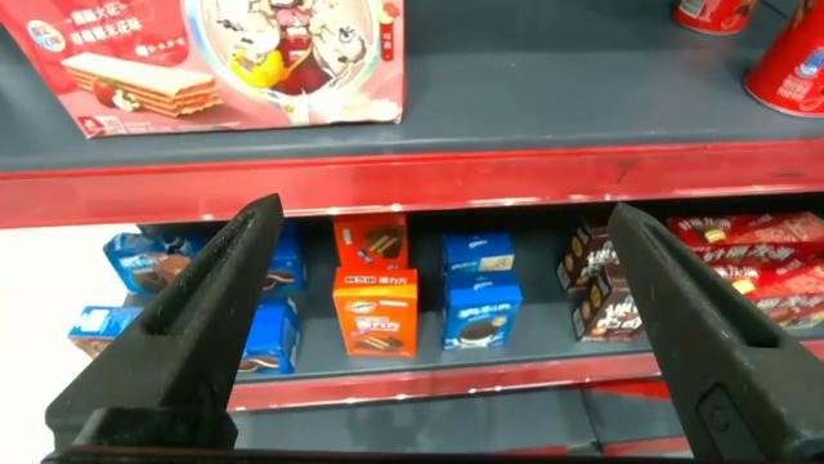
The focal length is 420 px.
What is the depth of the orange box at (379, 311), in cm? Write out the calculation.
Real size ≈ 9.5 cm
Edges: (337, 311), (416, 311)
Apparent size = 416 − 337 = 79 px
Depth = focal length × real size / apparent size = 420 × 9.5 / 79 = 50.5 cm
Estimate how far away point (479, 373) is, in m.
0.614
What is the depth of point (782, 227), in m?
0.600
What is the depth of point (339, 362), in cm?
59.3
